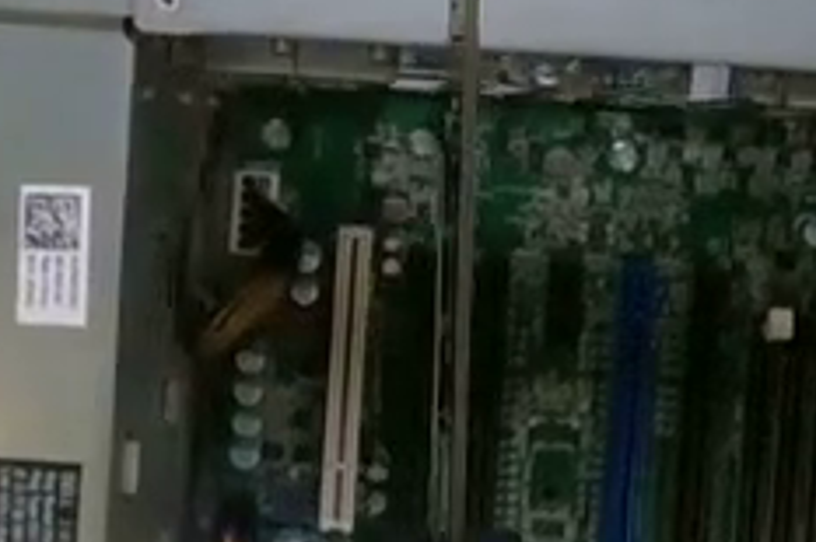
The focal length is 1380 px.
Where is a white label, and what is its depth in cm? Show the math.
Position in the image: (54, 211)
Opposite edges: (54, 187), (54, 323)
Size in pixels = 323 - 187 = 136 px
Real size ~ 2.5 cm
Depth = focal length * real size / size in pixels = 1380 * 2.5 / 136 = 25.4 cm
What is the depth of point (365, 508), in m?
0.40
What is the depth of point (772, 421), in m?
0.40
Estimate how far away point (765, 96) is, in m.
0.29
